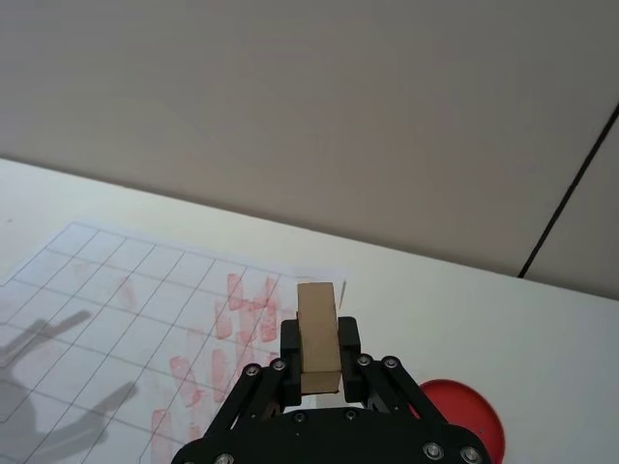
In the real world, how wide is the small tan wooden block near (321, 367)? (Unit: centimetres)

approx. 1.6 cm

How long is the small tan wooden block near (321, 367), as best you can tell? (Unit: centimetres)

approx. 4.7 cm

distance from camera to the small tan wooden block near (321, 367)? (Unit: centimetres)

approx. 15.4 cm

